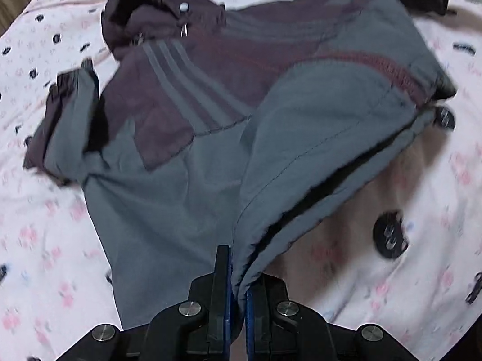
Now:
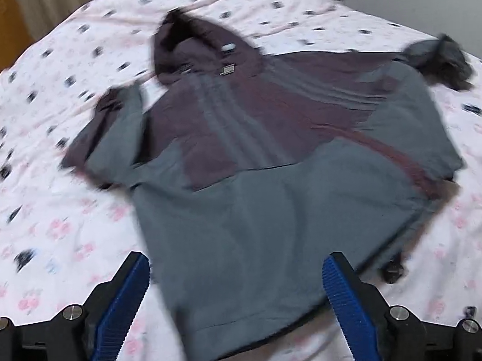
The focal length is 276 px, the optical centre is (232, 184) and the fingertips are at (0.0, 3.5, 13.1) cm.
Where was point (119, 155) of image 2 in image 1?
[70, 148]
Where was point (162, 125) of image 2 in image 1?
[114, 104]
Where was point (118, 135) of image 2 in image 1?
[68, 125]
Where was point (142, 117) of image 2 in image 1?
[93, 100]
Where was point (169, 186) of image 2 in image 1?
[123, 172]
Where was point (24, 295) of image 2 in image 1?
[6, 313]
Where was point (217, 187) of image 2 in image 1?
[174, 161]
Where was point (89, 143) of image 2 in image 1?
[45, 139]
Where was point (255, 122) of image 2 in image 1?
[214, 82]
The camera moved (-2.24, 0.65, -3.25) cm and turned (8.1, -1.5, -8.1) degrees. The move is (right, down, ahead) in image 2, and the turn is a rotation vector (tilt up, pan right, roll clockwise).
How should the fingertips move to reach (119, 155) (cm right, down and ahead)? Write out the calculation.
Same point in image 1: (70, 148)
Lens distortion: too large to triangulate
Estimated depth ≈ 23.7 cm
Right of the camera ≈ -10.4 cm
Down from the camera ≈ -2.6 cm
From the fingertips = (right, down, depth) - fingertips = (-10.4, -2.6, 23.7) - (0.0, 3.5, 13.1) = (-10.4, -6.1, 10.6) cm
Between the fingers? no
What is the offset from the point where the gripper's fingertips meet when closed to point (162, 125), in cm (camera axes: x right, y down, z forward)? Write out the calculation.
Same point in image 1: (114, 104)
Lens distortion: too large to triangulate
Estimated depth ≈ 29.2 cm
Right of the camera ≈ -7.8 cm
Down from the camera ≈ -6.5 cm
From the fingertips = (right, down, depth) - fingertips = (-7.8, -6.5, 29.2) - (0.0, 3.5, 13.1) = (-7.8, -10.0, 16.1) cm
Between the fingers? no
